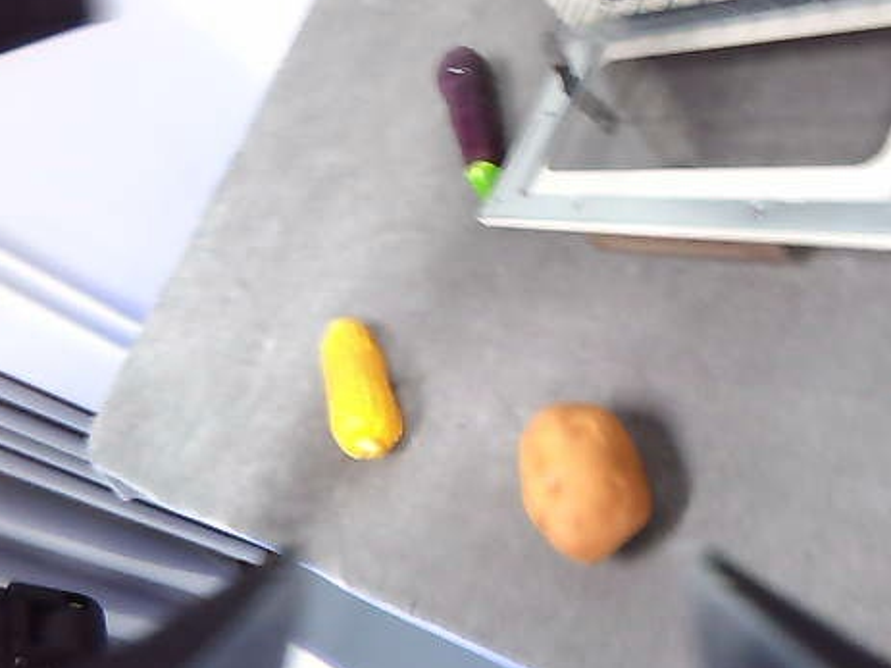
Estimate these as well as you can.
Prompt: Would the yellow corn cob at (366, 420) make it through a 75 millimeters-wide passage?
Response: yes

